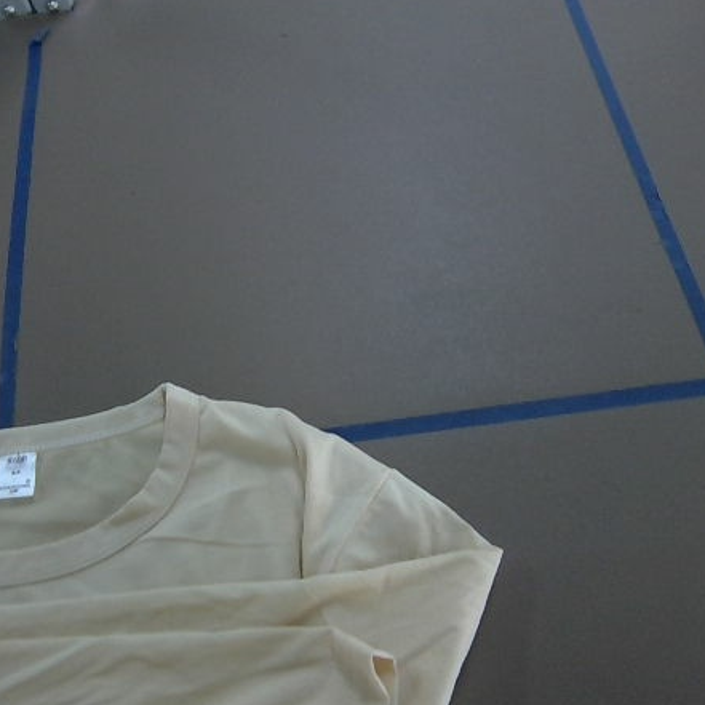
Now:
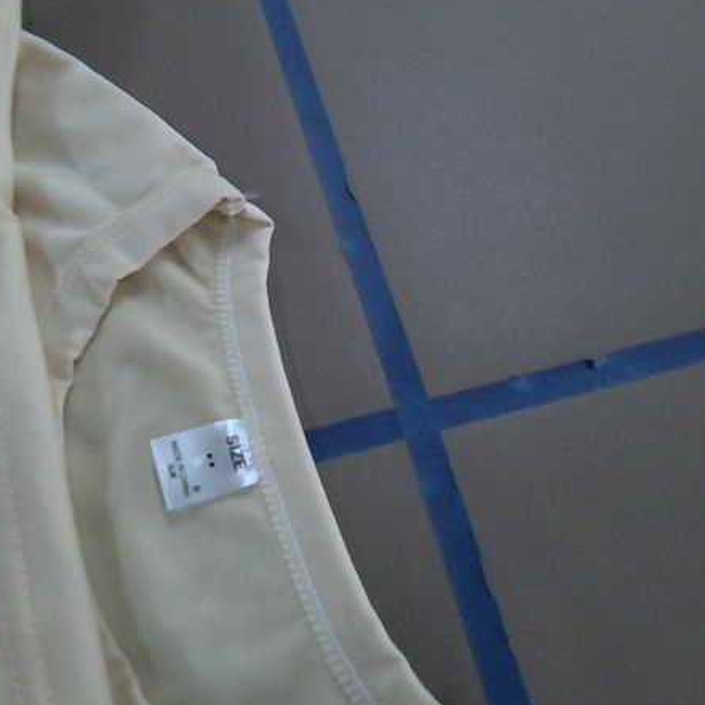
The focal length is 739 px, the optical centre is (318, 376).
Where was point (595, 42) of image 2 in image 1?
[184, 271]
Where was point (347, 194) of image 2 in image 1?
[14, 347]
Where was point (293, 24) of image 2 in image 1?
[24, 236]
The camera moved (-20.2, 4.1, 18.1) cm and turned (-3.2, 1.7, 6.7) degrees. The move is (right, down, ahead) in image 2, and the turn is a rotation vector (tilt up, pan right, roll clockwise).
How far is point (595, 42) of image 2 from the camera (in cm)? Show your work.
Match in image 1: (184, 271)
Lens distortion: small
With the camera's turn undone = (184, 271) rotated by (3.2, -1.7, -6.7) degrees = (146, 246)
Shift in x = 146 − 595 = -449 px
Pixels from centre = 146 − 318 = -172 px
Depth = (focal length × move right − pixels from centre × move ahead) ÷ shift = (739 × (-20.2) − (-172) × 18.1) ÷ (-449) = (-14927.8 − (-3113.2)) ÷ (-449) = -11814.6 ÷ (-449) = 26.3 cm
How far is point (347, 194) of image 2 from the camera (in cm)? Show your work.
Match in image 1: (14, 347)
Lens distortion: small
With the camera's turn undone = (14, 347) rotated by (3.2, -1.7, -6.7) degrees = (-16, 343)
Shift in x = -16 − 347 = -363 px
Pixels from centre = -16 − 318 = -334 px
Depth = (focal length × move right − pixels from centre × move ahead) ÷ shift = (739 × (-20.2) − (-334) × 18.1) ÷ (-363) = (-14927.8 − (-6045.4)) ÷ (-363) = -8882.4 ÷ (-363) = 24.5 cm
